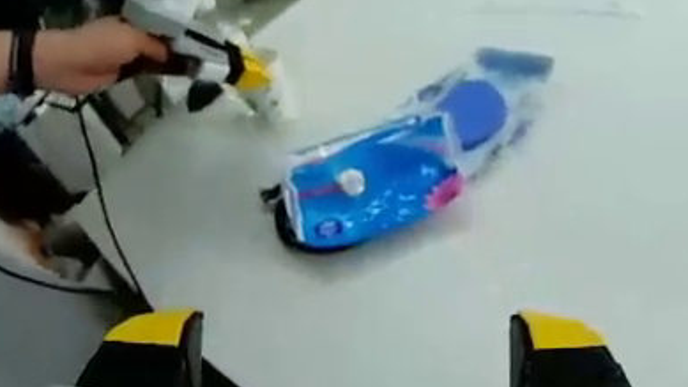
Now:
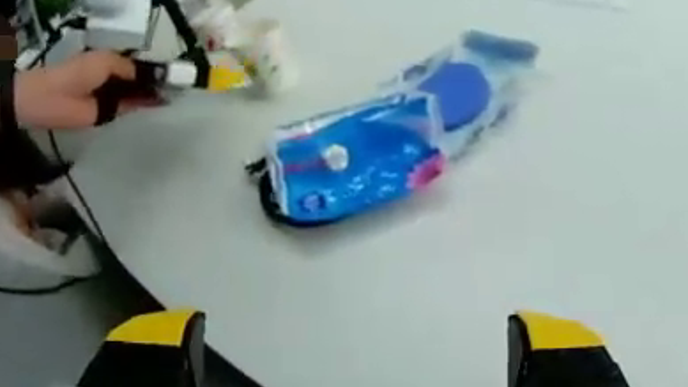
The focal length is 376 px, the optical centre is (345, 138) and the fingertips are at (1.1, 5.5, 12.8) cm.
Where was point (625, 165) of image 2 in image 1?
[645, 173]
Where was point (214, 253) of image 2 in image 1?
[230, 281]
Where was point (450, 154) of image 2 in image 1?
[468, 174]
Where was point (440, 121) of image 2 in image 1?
[457, 141]
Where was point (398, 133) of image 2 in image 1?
[415, 154]
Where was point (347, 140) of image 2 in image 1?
[363, 164]
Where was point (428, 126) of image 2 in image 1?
[445, 146]
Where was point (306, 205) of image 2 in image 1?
[323, 231]
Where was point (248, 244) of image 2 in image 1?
[264, 272]
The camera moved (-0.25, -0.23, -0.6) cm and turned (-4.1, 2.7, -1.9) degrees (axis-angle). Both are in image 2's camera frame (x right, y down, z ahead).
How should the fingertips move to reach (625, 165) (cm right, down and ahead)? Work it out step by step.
Match in image 1: (645, 173)
Lens distortion: too large to triangulate
Depth ≈ 24.9 cm
Right of the camera ≈ 23.2 cm
Down from the camera ≈ 2.2 cm
From the fingertips = (right, down, depth) − fingertips = (23.2, 2.2, 24.9) − (1.1, 5.5, 12.8) = (22.1, -3.3, 12.1) cm
Between the fingers? no
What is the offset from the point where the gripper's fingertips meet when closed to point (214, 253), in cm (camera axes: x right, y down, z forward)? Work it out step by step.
Match in image 1: (230, 281)
Lens distortion: too large to triangulate
Depth ≈ 30.9 cm
Right of the camera ≈ -11.7 cm
Down from the camera ≈ 10.2 cm
From the fingertips = (right, down, depth) − fingertips = (-11.7, 10.2, 30.9) − (1.1, 5.5, 12.8) = (-12.8, 4.7, 18.1) cm
Between the fingers? no
